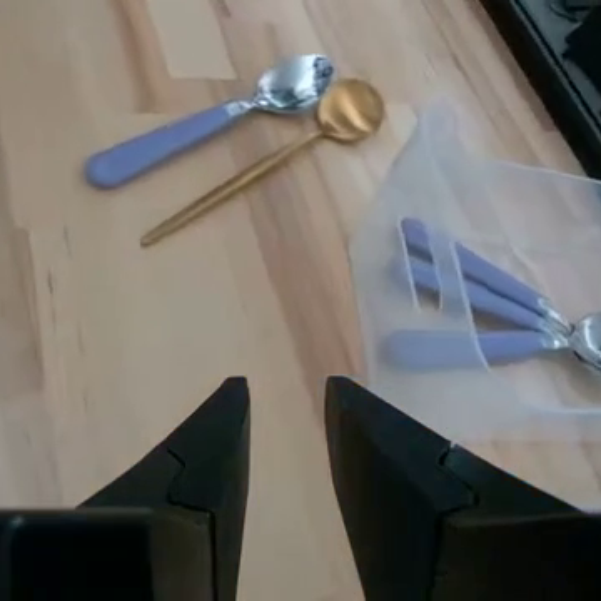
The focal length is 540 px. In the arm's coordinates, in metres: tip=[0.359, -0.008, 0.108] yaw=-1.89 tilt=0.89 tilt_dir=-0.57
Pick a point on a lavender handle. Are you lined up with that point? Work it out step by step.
Lavender handle: at (209, 121)
Going straight down, the gripper lands at: (184, 489)
Gap right in the image: about 0.001 m
Gap up in the image: about 0.184 m
Image right, in the arm's axes = (cos(yaw), sin(yaw)) = (cos(-1.89), sin(-1.89)) = (-0.314, -0.949)
Image up, in the arm's axes = (-sin(yaw), cos(yaw)) = (0.949, -0.314)
Move = gap right * image right + gap up * image up = 0.001 * (-0.314, -0.949) + 0.184 * (0.949, -0.314) = (0.174, -0.059) m
Target = tip + move = (0.359, -0.008) + (0.174, -0.059) = (0.533, -0.067) m
Distance to move = sqrt(0.174^2 + (-0.059)^2) = 0.184 m
Lined up (within 0.02 m)? 0.184 >= 0.02, so no
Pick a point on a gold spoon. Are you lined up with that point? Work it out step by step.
Gold spoon: at (351, 111)
Going straight down, the gripper lands at: (184, 489)
Gap right in the image: about 0.084 m
Gap up in the image: about 0.212 m
Image right, in the arm's axes = (cos(yaw), sin(yaw)) = (cos(-1.89), sin(-1.89)) = (-0.314, -0.949)
Image up, in the arm's axes = (-sin(yaw), cos(yaw)) = (0.949, -0.314)
Move = gap right * image right + gap up * image up = 0.084 * (-0.314, -0.949) + 0.212 * (0.949, -0.314) = (0.175, -0.146) m
Target = tip + move = (0.359, -0.008) + (0.175, -0.146) = (0.534, -0.154) m
Distance to move = sqrt(0.175^2 + (-0.146)^2) = 0.228 m
Lined up (within 0.02 m)? 0.228 >= 0.02, so no
